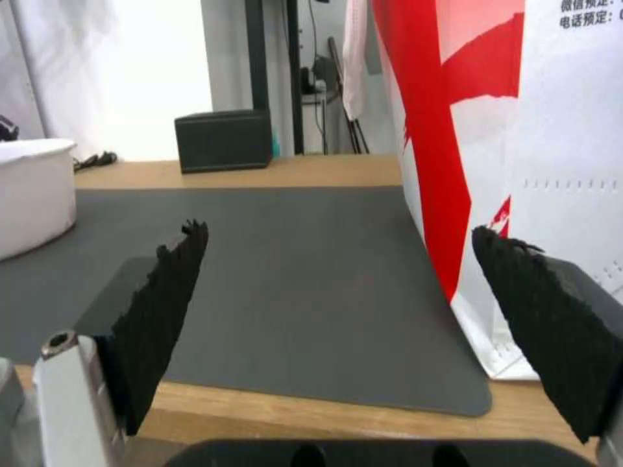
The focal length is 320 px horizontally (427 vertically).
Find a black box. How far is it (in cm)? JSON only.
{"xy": [232, 140], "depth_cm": 71.9}
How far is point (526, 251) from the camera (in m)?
0.097
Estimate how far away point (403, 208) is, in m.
0.472
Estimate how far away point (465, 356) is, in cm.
23.3
